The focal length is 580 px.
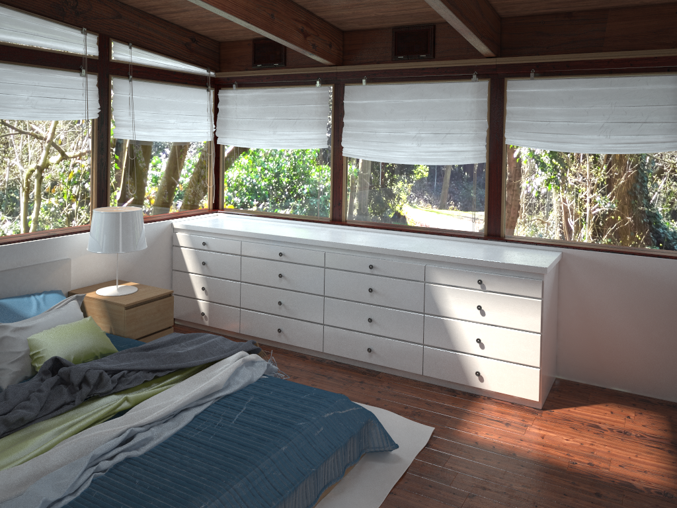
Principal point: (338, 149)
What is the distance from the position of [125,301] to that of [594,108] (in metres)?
3.42

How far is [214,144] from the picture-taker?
564 cm

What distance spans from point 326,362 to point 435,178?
5.31 feet

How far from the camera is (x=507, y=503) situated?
103 inches

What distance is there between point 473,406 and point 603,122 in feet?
6.69

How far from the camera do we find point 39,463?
2212 millimetres

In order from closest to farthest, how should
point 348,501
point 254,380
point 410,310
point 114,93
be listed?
point 348,501 < point 254,380 < point 410,310 < point 114,93

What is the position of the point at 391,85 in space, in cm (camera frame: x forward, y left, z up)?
(467, -43, 51)

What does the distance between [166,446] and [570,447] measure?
210 centimetres

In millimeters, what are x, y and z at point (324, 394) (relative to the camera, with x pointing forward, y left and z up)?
(3000, 74, -1275)

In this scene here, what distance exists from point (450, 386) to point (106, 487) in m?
2.32

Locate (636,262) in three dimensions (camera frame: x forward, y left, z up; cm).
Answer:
(377, -195, -74)

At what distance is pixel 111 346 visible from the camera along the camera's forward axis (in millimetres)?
3425

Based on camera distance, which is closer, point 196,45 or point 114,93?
point 114,93

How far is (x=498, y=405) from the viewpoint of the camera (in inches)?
141

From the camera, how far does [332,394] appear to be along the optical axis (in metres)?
3.01

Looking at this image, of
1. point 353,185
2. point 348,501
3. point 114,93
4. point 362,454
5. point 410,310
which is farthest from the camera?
point 353,185

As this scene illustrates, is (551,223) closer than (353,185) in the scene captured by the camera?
Yes

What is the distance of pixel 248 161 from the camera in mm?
5480

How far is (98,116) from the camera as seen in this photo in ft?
14.5

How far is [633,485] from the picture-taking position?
2757 millimetres

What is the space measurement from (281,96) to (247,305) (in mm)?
1840

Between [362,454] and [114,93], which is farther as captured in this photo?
[114,93]
